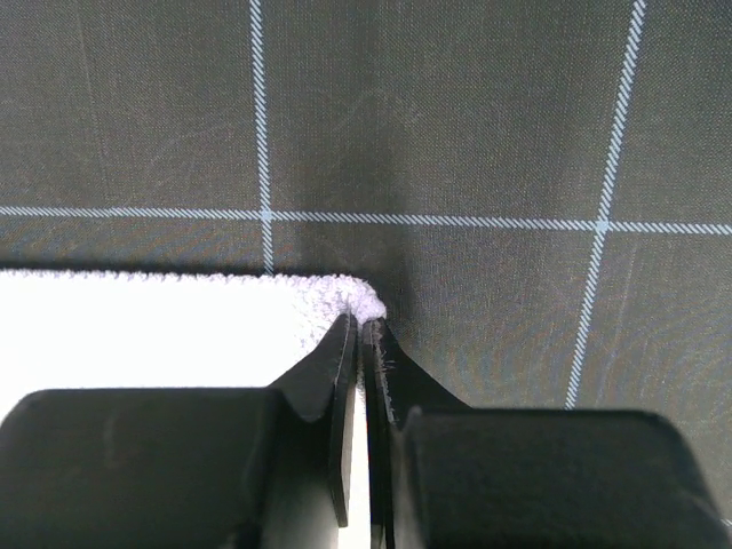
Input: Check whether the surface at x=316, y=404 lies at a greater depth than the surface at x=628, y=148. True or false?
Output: false
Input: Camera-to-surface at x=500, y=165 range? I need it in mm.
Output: 133
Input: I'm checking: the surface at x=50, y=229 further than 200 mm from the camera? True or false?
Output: false
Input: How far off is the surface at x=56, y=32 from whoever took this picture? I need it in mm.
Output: 134
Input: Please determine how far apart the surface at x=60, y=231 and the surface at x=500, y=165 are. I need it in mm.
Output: 149
